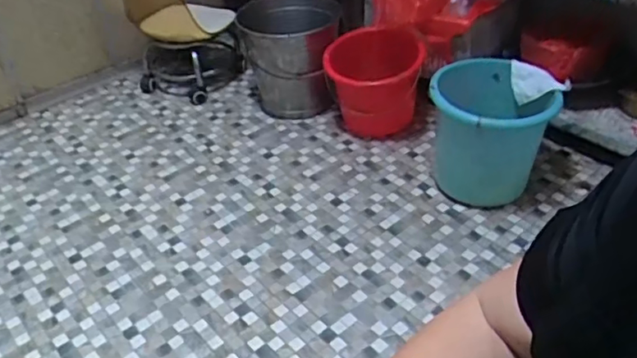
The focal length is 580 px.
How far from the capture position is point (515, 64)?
57.36 inches

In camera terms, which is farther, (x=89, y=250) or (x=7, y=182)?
(x=7, y=182)

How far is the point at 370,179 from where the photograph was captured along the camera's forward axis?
61.04 inches

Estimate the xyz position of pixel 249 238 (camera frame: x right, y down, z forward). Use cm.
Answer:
(-16.7, 14.5, 140.6)

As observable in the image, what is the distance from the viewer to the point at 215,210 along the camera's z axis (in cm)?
150.0

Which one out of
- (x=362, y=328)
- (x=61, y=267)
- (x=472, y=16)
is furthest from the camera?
(x=472, y=16)

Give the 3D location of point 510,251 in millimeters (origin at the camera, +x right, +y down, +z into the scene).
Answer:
(447, 169, 1336)

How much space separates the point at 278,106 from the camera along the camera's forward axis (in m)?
1.81

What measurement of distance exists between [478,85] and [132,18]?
114.9 cm

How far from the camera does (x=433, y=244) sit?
1.35m

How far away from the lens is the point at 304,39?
5.349 ft

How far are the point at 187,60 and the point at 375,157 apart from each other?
28.61 inches

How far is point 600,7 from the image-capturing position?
1454 millimetres

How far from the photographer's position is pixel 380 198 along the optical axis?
4.878ft

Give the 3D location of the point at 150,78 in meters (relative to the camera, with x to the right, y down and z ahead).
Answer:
(-0.557, -0.334, 1.909)

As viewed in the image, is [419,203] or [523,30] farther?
[523,30]

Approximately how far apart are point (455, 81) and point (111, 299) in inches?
37.68

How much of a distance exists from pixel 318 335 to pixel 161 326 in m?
0.34

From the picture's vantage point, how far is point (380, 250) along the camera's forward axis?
53.41 inches

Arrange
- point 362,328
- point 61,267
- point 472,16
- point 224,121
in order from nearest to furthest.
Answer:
point 362,328 → point 61,267 → point 472,16 → point 224,121

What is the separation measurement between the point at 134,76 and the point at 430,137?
1.05 metres

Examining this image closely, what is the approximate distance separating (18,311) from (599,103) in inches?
60.13

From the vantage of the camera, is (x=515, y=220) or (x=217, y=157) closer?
(x=515, y=220)
